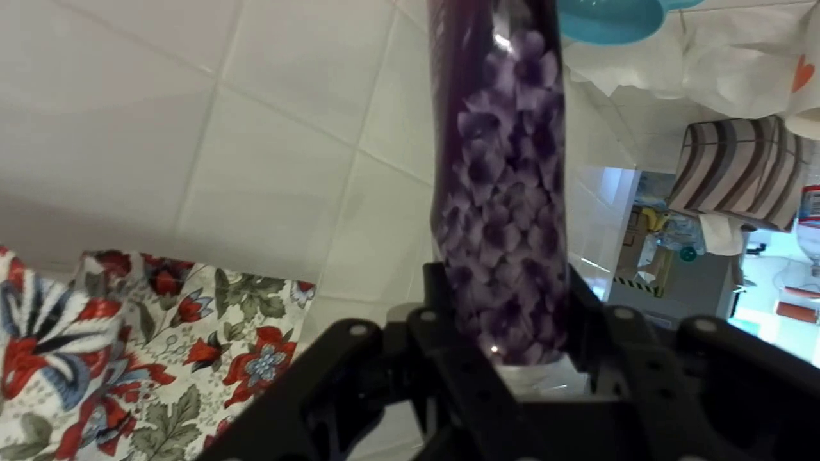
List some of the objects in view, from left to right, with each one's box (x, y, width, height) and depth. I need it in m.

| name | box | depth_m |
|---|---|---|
| floral cloth | [0, 247, 315, 214] | 0.210 |
| white paper towel | [563, 4, 249, 114] | 0.439 |
| striped fabric bag | [669, 116, 141, 115] | 0.583 |

